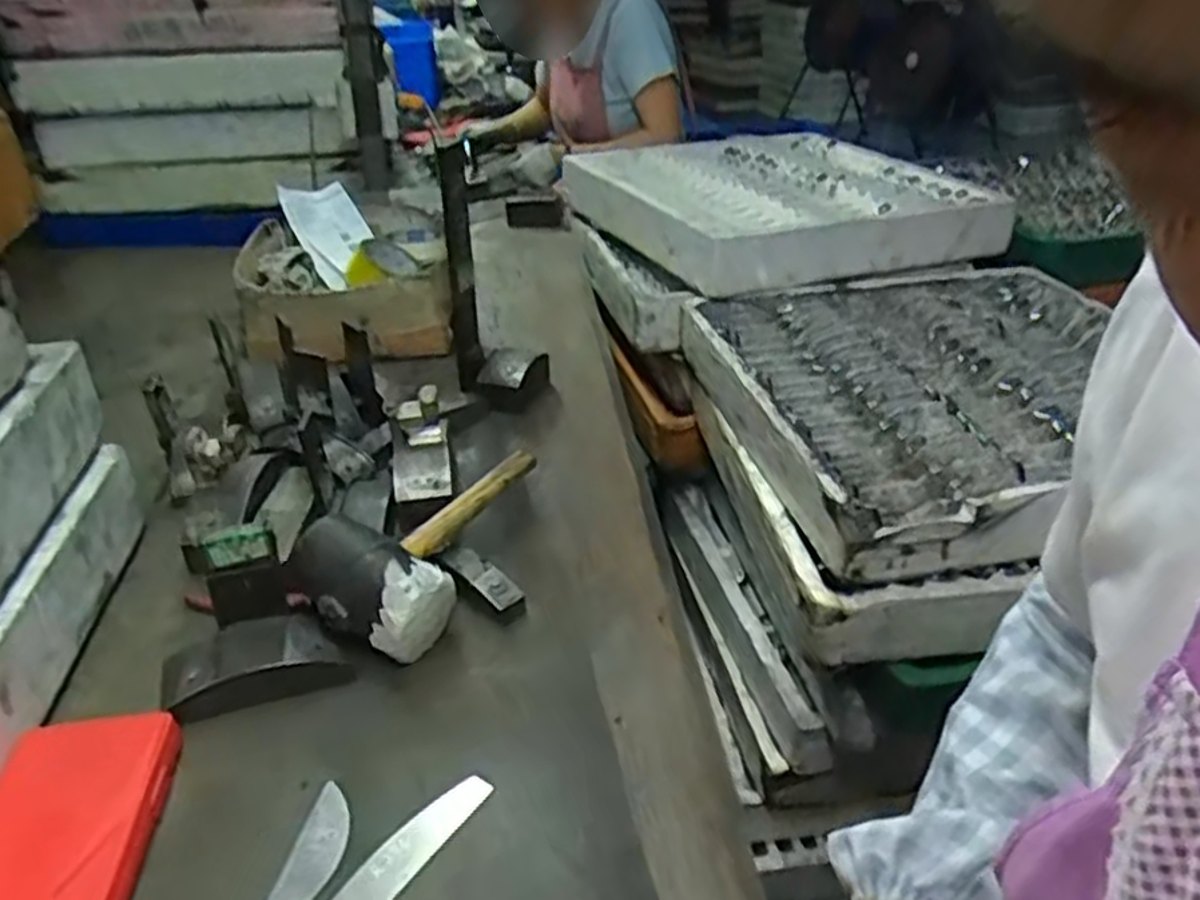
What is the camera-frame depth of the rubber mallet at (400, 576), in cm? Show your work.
Edge pixels: (520, 451), (403, 663)
Physical size across the line of sight: about 19.8 cm
Apparent size = sqrt((520 - 403)^2 + (663 - 451)^2) = 242 px
Focal length: about 900 px
Distance = focal length * physical size / apparent size = 900 * 19.8 / 242 = 73.6 cm
